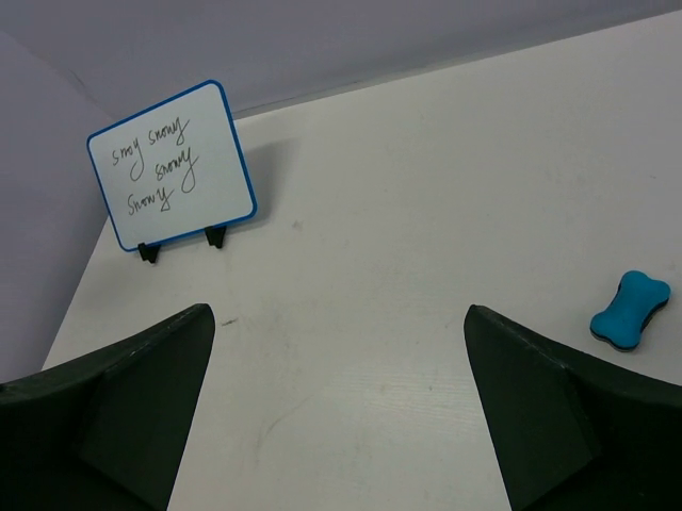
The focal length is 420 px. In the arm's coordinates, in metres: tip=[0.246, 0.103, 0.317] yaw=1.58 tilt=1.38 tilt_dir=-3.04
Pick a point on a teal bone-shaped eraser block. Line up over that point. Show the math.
Teal bone-shaped eraser block: at (640, 297)
Where the gripper would land: (484, 414)
Gap right in the picture ≈ 0.152 m
Gap up in the picture ≈ 0.087 m
Picture right, in the arm's axes = (cos(yaw), sin(yaw)) = (cos(1.58), sin(1.58)) = (-0.009, 1.000)
Picture up, in the arm's axes = (-sin(yaw), cos(yaw)) = (-1.000, -0.009)
Move = gap right × picture right + gap up × picture up = 0.152 × (-0.009, 1.000) + 0.087 × (-1.000, -0.009) = (-0.088, 0.151) m
Goal = tip + move = (0.246, 0.103) + (-0.088, 0.151) = (0.158, 0.254) m
Length of the move = √((-0.088)² + 0.151²) = 0.175 m
Already lined up (within 0.02 m)? 0.175 ≥ 0.02, so no
